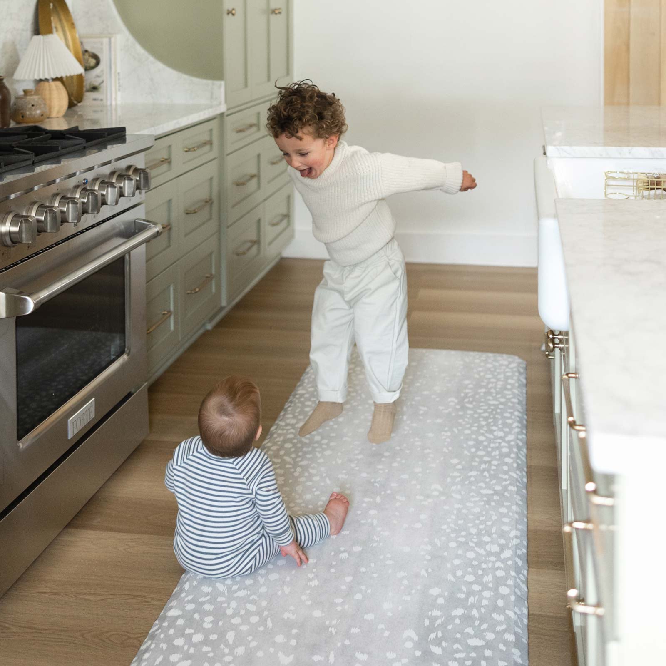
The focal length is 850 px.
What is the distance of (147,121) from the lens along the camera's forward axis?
8.74 feet

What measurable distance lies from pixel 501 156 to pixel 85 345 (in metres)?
2.87

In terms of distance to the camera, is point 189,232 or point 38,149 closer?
point 38,149

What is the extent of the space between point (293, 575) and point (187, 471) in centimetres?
33

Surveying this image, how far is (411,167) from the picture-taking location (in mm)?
2271

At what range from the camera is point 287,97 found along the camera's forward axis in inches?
86.5

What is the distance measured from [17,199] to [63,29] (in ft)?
5.20

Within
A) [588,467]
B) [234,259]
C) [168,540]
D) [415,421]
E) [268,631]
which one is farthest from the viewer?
[234,259]

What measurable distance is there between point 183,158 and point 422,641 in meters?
1.84

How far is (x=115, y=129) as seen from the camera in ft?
7.22

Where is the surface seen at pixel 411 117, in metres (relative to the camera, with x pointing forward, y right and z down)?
(4.34, 0.40, -1.11)

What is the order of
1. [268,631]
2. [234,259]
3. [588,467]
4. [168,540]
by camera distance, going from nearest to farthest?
[588,467]
[268,631]
[168,540]
[234,259]

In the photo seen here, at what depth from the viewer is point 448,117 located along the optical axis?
430cm

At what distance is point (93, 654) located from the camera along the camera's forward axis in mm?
1594

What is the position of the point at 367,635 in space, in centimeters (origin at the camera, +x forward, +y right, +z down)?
(164, 7, 58)

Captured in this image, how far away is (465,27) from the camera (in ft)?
13.6

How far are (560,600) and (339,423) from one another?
39.1 inches

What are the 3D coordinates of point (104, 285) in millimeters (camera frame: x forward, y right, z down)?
(2086, -563, -116)

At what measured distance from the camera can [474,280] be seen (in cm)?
414

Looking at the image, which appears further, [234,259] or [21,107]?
[234,259]

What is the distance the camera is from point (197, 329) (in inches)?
124

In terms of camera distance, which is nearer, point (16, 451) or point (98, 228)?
point (16, 451)

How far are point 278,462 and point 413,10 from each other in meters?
2.74
